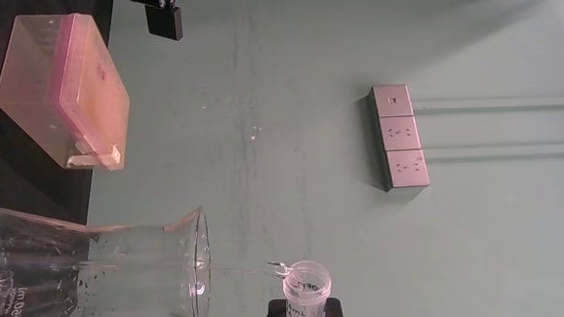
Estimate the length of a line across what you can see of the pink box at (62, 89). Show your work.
Physical size ≈ 12.7 cm
Endpoints: (59, 164), (66, 16)
Size in pixels = √((66 − 59)² + (164 − 16)²) = 148 px
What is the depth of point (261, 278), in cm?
74.7
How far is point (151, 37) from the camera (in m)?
0.93
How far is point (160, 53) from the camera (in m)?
0.91
